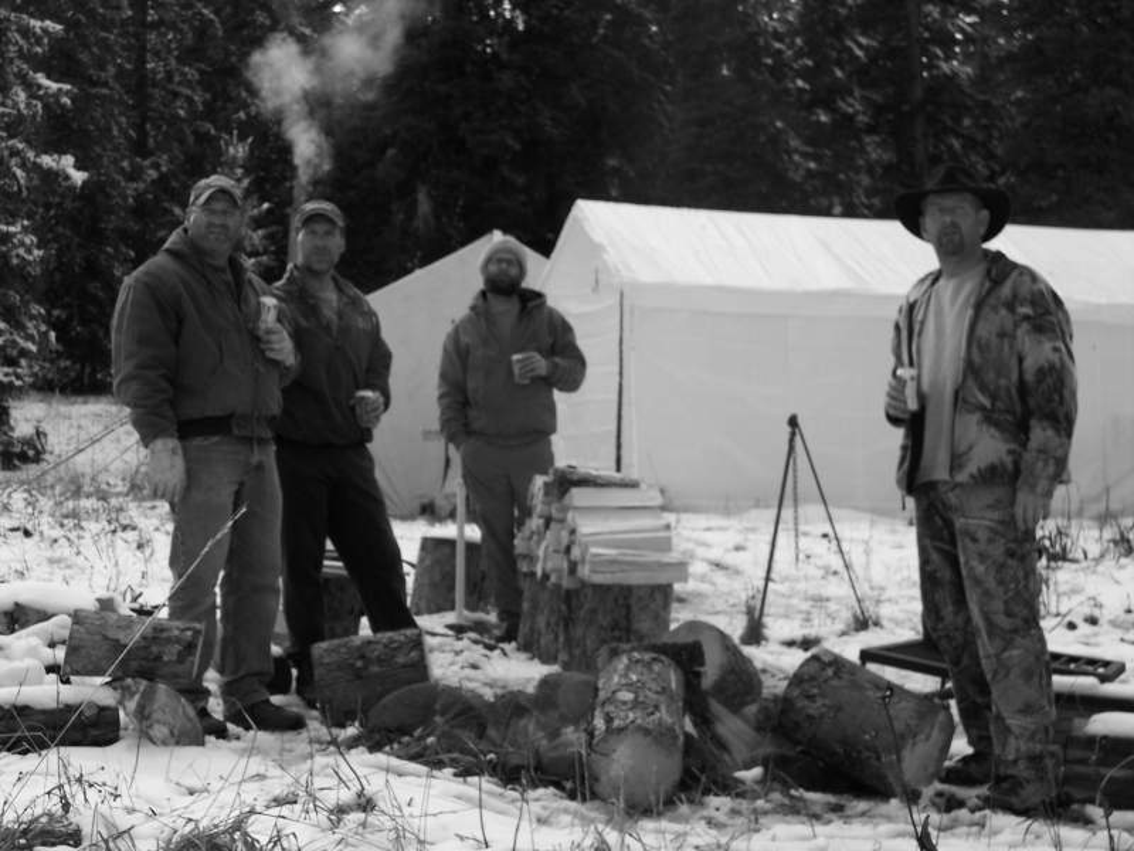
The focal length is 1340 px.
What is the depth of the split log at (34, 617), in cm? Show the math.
Endpoints: (13, 628), (53, 613)
Real size: about 15.7 cm
Size in pixels = sqrt((53 - 13)^2 + (628 - 613)^2) = 43 px
Depth = focal length * real size / size in pixels = 1340 * 15.7 / 43 = 489.3 cm
